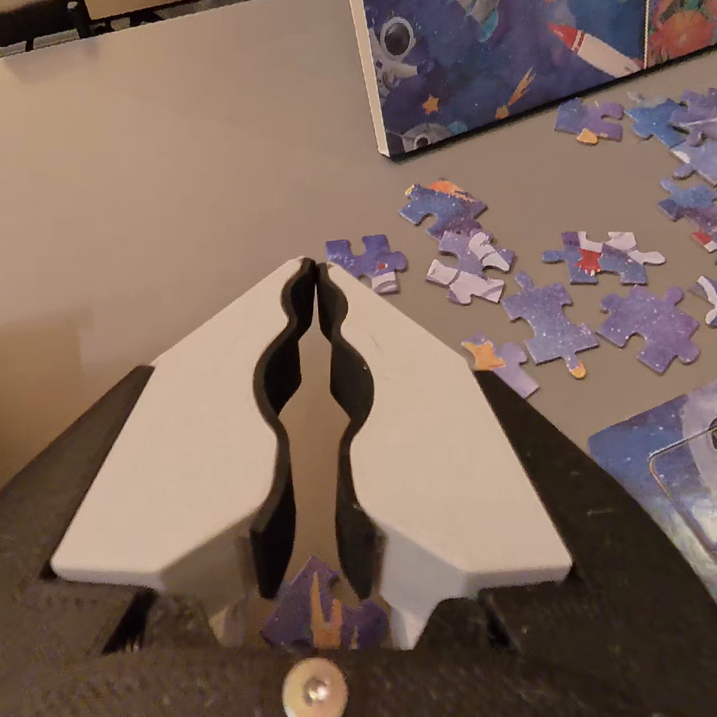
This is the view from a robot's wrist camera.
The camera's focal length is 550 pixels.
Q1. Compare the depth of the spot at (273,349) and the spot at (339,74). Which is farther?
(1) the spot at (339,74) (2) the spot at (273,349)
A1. 1

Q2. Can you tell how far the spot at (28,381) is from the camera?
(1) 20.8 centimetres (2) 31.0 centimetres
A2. 1

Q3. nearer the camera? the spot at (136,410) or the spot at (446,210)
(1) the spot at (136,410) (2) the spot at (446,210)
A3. 1

